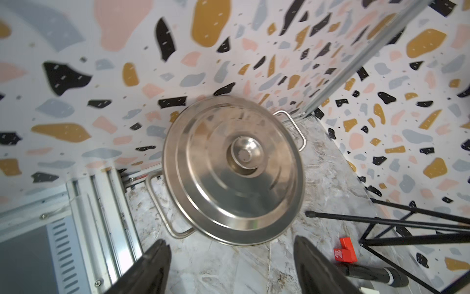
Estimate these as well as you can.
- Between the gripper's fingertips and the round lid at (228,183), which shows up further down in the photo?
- The gripper's fingertips.
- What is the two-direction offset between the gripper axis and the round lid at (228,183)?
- 0.6 cm to the left and 7.0 cm down.
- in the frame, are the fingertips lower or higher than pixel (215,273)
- Higher.
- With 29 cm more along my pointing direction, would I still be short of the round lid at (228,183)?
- No.
